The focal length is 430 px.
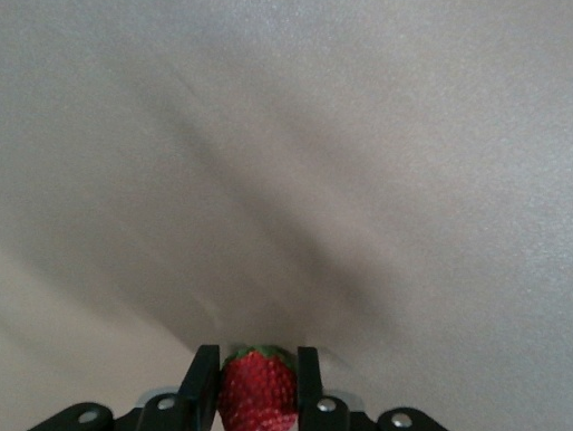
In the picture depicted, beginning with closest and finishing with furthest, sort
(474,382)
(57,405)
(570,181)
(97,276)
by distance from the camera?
(570,181) < (474,382) < (97,276) < (57,405)

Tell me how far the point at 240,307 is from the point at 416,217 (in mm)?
71

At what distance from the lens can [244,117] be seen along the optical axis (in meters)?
0.143

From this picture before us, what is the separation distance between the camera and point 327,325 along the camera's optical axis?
15.5cm

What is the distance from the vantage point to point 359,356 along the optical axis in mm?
155

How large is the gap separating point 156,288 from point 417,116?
0.113m

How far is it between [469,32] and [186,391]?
0.132 m

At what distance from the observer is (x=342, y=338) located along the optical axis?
0.509 feet

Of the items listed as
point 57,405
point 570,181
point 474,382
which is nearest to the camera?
point 570,181

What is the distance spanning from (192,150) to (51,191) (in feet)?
0.202

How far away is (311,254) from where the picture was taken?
15.0 cm

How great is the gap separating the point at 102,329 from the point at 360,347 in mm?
106

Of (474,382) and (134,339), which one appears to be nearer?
(474,382)

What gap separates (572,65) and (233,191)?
0.353ft

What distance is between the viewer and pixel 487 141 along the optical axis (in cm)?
12.9

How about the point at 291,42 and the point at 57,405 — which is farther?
the point at 57,405

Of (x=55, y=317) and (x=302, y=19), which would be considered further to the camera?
(x=55, y=317)

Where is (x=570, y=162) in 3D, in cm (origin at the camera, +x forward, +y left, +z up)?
(12.6, -8.3, 1.5)

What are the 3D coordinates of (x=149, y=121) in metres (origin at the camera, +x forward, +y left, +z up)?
(0.150, 0.047, 0.033)

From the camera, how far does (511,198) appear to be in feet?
0.432

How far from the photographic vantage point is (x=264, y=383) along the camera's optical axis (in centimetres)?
14.6

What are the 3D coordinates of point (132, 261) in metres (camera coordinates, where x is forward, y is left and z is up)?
(0.166, 0.060, -0.018)

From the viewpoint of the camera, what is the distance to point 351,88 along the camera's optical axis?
13.4cm
